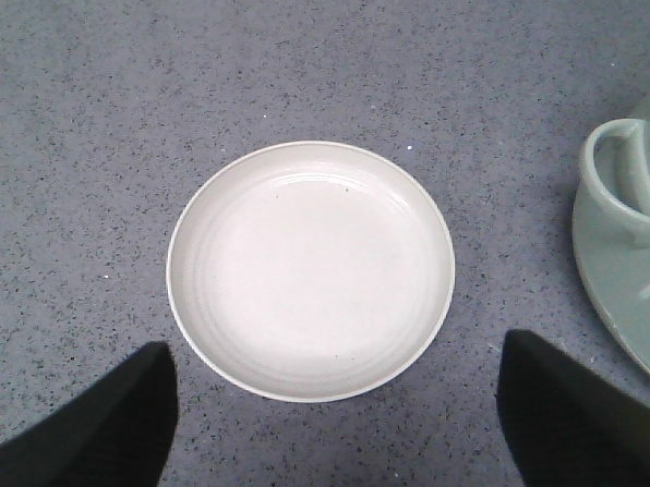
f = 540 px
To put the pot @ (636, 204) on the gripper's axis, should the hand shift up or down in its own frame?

For pointing at the pot @ (636, 204), the required vertical shift in the gripper's frame is down.

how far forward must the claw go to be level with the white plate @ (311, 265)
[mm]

To be level with the white plate @ (311, 265), the gripper must still advance 250 millimeters.

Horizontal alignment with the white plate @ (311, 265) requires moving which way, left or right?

Horizontally, the white plate @ (311, 265) is offset from the gripper to the left.

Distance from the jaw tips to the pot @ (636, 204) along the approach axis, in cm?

Depth-wise, along the approach, the pot @ (636, 204) lies in front of the fingers by 17.9 centimeters.

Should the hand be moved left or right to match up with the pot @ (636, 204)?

With the gripper as reference, the pot @ (636, 204) sits to the right.

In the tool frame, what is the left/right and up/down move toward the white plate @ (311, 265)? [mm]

The in-plane displacement from the gripper axis to the white plate @ (311, 265) amounts to 14 millimeters to the left and 88 millimeters down.

